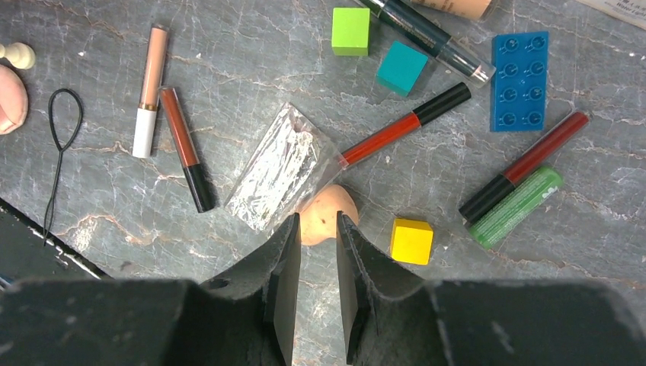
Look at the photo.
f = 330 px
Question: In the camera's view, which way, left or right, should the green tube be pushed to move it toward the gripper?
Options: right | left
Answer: left

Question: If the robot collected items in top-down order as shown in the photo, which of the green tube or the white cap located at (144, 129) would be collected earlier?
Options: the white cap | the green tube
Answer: the white cap

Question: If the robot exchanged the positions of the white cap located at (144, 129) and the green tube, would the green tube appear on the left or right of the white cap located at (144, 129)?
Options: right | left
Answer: left

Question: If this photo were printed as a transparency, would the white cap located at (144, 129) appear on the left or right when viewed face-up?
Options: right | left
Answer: left

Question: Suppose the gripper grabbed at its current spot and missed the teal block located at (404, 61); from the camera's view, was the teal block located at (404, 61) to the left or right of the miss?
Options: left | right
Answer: right

